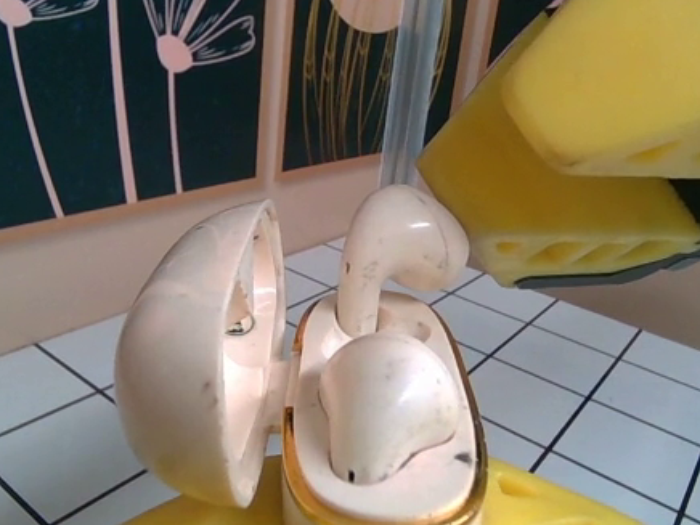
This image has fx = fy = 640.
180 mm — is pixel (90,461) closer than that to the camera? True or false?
False.
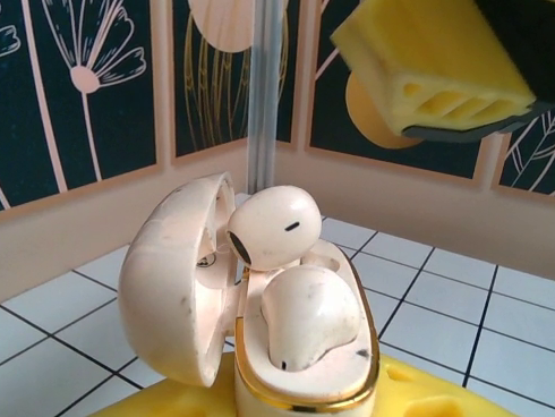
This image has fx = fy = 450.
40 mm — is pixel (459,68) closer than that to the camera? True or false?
False.
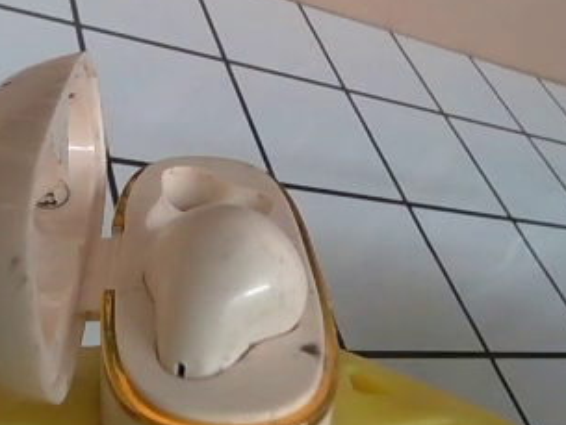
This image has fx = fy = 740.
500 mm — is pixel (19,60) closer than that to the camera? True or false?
True.
